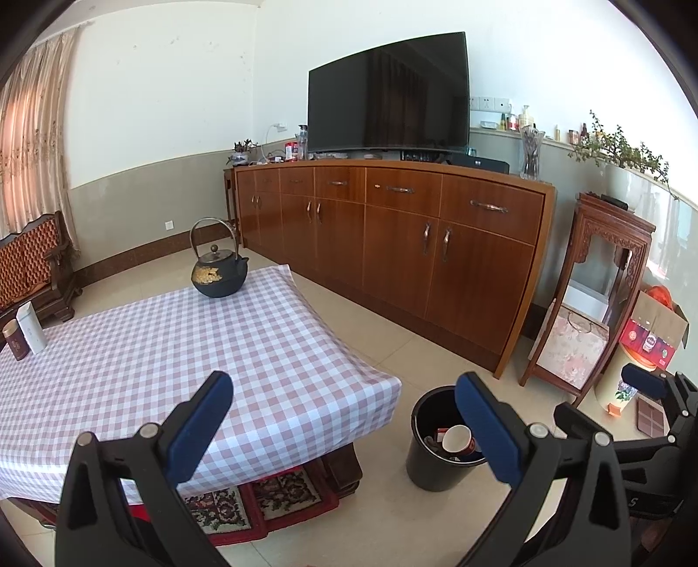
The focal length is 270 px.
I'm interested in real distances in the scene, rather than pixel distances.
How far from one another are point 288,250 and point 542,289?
158.9cm

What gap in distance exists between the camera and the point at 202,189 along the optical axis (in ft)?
7.698

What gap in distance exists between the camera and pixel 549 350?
788mm

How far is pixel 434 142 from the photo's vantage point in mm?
1066

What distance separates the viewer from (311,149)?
5.519 ft

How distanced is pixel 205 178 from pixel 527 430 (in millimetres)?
2978

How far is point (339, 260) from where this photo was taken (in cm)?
145.5

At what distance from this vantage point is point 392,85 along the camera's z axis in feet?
3.521

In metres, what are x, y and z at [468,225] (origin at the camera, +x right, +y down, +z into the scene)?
(0.455, -0.260, 0.856)

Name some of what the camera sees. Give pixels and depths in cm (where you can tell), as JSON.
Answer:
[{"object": "brown tin", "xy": [14, 346]}, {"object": "cup", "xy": [457, 441], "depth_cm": 51.4}, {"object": "table", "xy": [130, 371], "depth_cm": 37.1}, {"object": "dark iron kettle", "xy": [217, 272], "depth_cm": 56.6}, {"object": "white carton", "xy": [31, 327]}, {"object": "tv", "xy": [388, 93], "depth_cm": 111.7}]

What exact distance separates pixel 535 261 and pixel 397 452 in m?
0.754

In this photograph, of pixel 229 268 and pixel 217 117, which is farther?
pixel 217 117

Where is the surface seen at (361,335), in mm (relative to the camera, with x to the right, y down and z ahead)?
(95, 177, 1232)

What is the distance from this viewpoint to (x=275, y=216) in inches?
71.07

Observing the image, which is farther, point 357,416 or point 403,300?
point 403,300

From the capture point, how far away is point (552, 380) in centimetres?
76.6

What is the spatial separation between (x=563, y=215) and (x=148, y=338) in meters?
1.544

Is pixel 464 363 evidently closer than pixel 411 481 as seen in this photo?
No
